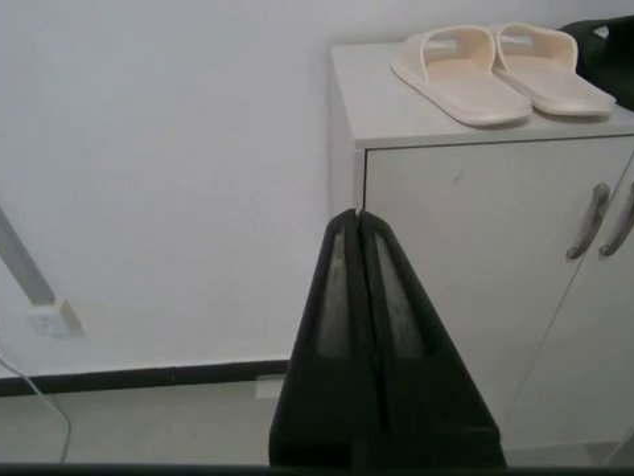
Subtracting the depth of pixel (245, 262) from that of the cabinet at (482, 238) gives -39.2 cm.
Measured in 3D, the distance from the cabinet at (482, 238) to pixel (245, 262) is 50.8 cm.
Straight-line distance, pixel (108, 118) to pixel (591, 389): 87.7 cm.
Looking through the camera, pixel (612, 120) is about 40.4 cm away.
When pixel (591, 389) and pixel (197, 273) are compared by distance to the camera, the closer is pixel (591, 389).
